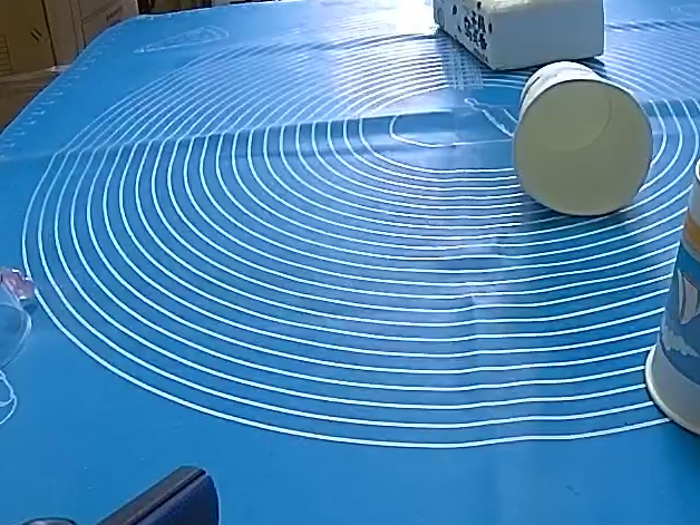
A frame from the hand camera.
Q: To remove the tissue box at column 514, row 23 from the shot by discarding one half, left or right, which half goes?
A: right
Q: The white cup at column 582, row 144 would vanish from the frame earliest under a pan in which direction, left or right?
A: left
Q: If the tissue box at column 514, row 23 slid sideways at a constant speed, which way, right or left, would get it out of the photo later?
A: left
